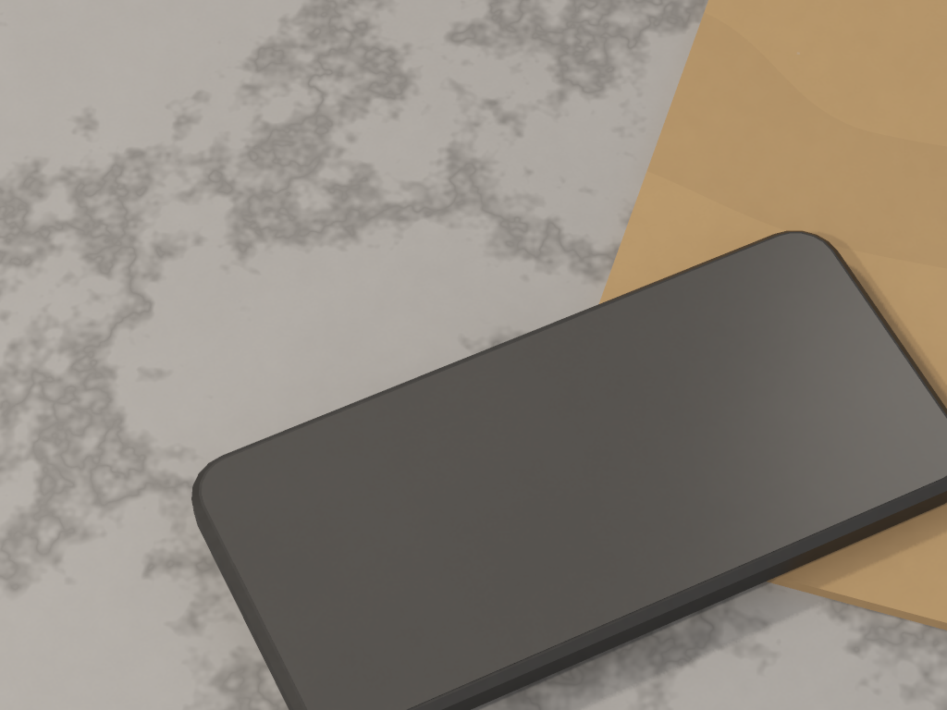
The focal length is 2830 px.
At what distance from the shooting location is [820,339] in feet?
1.830

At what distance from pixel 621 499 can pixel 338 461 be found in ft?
0.180

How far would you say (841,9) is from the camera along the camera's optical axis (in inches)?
24.29

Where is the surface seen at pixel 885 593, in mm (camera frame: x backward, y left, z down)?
(-535, -78, 45)

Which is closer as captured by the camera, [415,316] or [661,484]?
[661,484]

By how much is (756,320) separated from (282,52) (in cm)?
12.6

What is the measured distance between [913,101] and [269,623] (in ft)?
0.609

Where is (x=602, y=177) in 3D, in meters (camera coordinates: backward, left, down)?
(-0.595, -0.027, -0.037)

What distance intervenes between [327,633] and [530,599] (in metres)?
0.038

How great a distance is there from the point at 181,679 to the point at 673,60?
179 millimetres

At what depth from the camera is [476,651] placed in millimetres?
519

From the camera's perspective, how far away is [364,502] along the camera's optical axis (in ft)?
1.763

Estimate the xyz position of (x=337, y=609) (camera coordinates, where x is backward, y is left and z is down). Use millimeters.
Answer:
(-524, 25, 47)

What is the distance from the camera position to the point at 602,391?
55.1cm

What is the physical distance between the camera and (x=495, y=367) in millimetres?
555

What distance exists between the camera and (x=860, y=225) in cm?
58.4

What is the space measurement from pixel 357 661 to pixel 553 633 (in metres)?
0.036

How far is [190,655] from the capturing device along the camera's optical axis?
53.1 cm

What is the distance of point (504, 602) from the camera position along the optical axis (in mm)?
525
